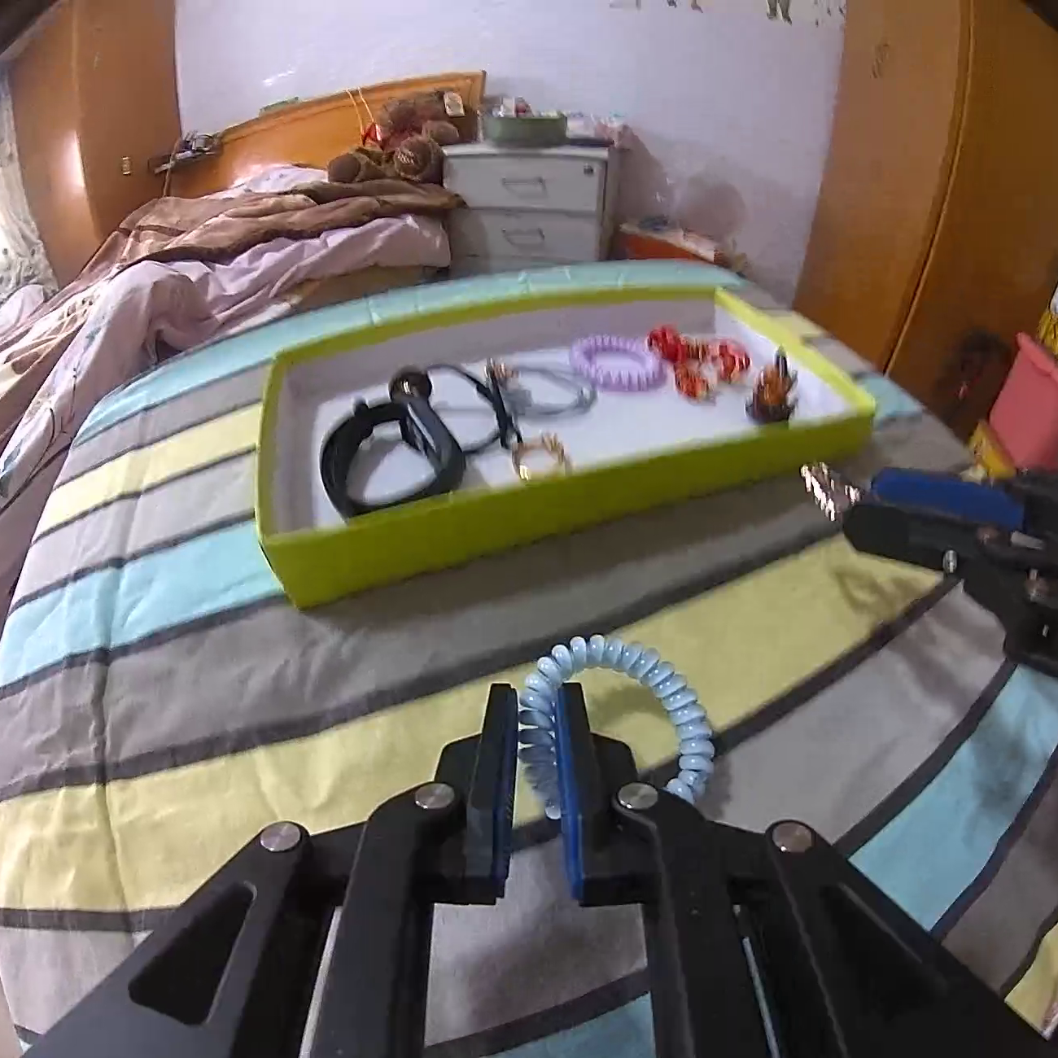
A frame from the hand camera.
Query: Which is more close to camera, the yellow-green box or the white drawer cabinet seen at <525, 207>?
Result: Depth-wise, of the yellow-green box and the white drawer cabinet seen at <525, 207>, the nearer is the yellow-green box.
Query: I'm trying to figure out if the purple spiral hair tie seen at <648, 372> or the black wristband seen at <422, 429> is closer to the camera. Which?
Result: The purple spiral hair tie seen at <648, 372> and the black wristband seen at <422, 429> differ in depth, and the closer of them is the black wristband.
